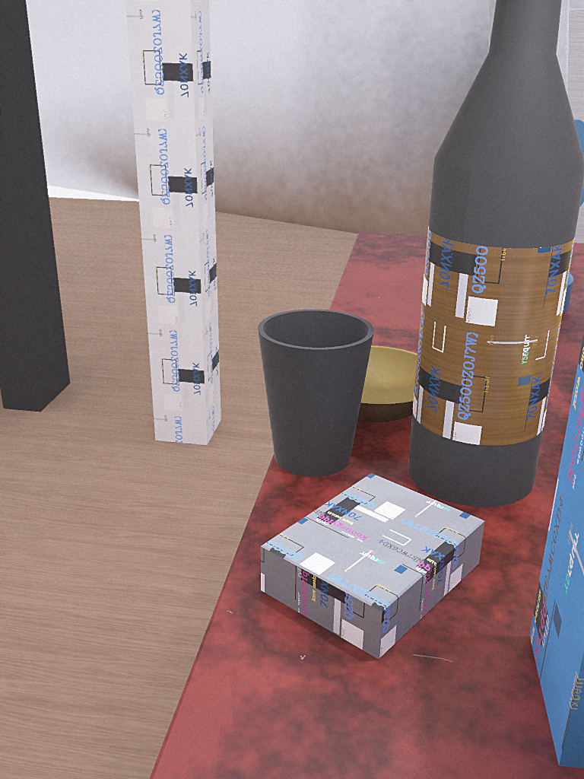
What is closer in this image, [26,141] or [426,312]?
[426,312]

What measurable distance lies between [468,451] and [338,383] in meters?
0.081

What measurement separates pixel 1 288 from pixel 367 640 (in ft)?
6.432

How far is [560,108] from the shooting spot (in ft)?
1.228

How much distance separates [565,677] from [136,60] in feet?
5.501

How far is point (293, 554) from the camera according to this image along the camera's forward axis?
1.182 feet

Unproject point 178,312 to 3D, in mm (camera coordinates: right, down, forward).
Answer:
(-277, -188, 1916)

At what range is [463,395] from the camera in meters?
0.423

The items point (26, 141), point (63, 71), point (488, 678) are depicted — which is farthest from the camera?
point (63, 71)

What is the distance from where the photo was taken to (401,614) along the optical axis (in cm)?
34.3

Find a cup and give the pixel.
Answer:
[314,386]

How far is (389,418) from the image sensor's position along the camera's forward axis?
1.714 feet

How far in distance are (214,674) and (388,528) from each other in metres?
0.108

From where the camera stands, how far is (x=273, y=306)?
3.105m

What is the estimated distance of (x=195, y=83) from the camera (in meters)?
1.700

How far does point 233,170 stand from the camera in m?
4.514

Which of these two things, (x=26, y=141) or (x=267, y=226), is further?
(x=267, y=226)

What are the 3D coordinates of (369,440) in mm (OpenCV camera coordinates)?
(52, 33, 519)
